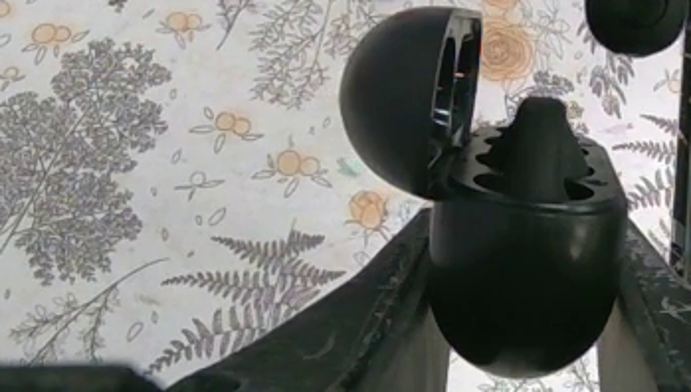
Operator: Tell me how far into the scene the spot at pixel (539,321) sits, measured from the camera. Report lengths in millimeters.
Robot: 97 mm from the camera.
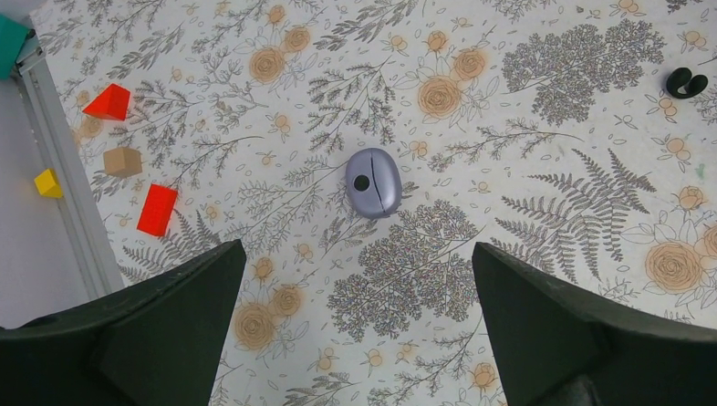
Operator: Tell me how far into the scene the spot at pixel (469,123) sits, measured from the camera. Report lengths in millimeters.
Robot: 356 mm from the camera.
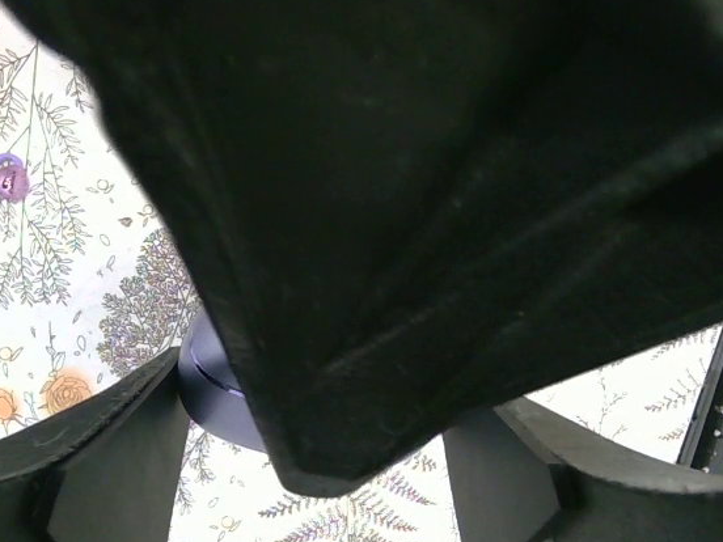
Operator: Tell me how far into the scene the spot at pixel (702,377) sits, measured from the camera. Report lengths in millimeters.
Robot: 334 mm from the camera.
